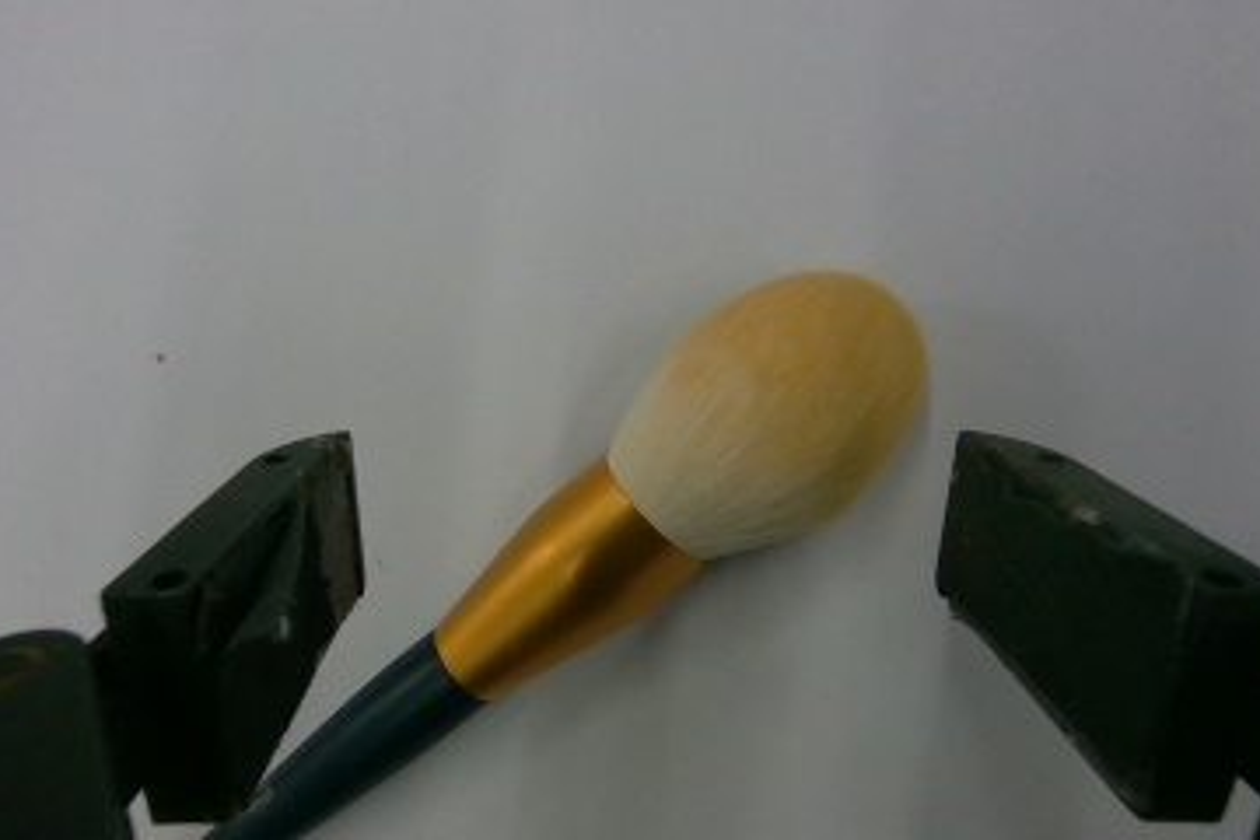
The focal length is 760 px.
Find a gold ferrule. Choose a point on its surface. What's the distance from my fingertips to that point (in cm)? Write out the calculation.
Where the fingertips would meet: at (655, 470), depth ≈ 11.4 cm
Gold ferrule: at (582, 568), depth ≈ 12.8 cm
Forward = object depth − fingertip depth = 12.8 − 11.4 = 1.4 cm
Right of the fingertips ≈ -1.1 cm
Down from the fingertips ≈ 1.8 cm
Total distance = √(forward² + right² + down²) = √(1.4² + (-1.1)² + 1.8²) = 2.5 cm
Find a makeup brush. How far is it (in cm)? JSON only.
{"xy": [764, 428], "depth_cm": 11.7}
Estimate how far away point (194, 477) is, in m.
0.18
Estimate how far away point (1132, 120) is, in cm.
13.9
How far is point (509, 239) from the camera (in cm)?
16.3
